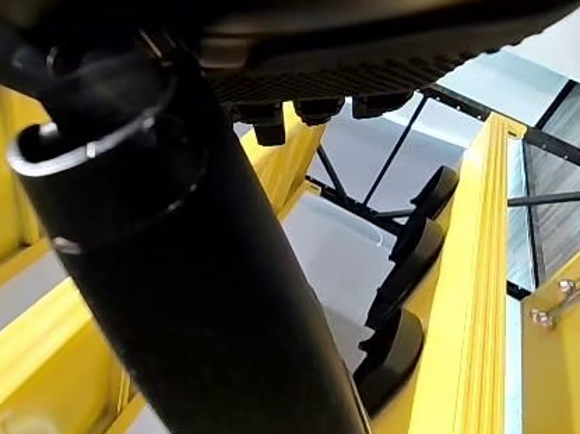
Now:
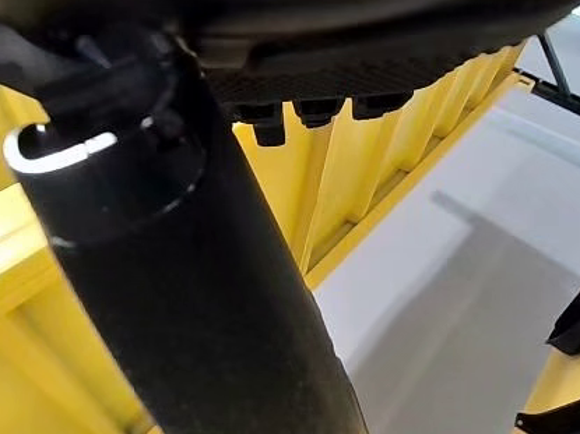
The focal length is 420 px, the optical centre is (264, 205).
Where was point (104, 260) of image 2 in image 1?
on the gripper
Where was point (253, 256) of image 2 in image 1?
on the gripper
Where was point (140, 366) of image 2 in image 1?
on the gripper
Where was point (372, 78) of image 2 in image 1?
on the gripper
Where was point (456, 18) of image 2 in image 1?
on the gripper
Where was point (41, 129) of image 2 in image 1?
on the gripper
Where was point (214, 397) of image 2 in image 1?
on the gripper
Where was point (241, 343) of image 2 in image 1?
on the gripper
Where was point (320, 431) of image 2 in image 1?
on the gripper
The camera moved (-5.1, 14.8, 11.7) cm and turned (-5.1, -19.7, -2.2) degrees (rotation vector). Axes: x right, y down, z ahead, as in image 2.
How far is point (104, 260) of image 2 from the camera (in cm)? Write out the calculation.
Match in image 1: it moves with the camera, so can't triangulate
Estimated depth ≈ 5.2 cm
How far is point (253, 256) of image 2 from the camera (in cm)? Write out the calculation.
Match in image 1: it moves with the camera, so can't triangulate
Estimated depth ≈ 5.9 cm
